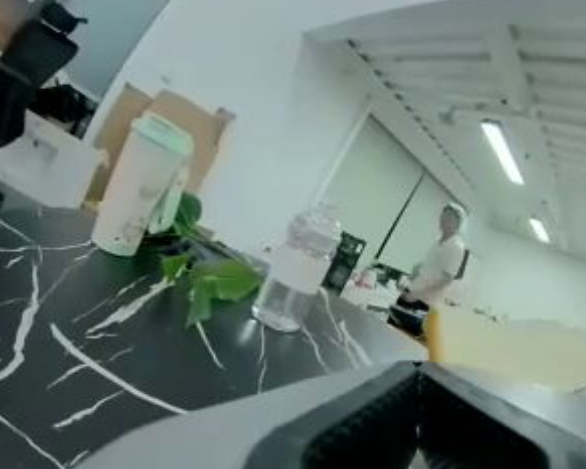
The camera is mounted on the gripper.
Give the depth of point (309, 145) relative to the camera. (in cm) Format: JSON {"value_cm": 350.2}
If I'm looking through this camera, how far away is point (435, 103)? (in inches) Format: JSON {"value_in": 125.4}
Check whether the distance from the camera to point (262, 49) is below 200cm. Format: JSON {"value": false}
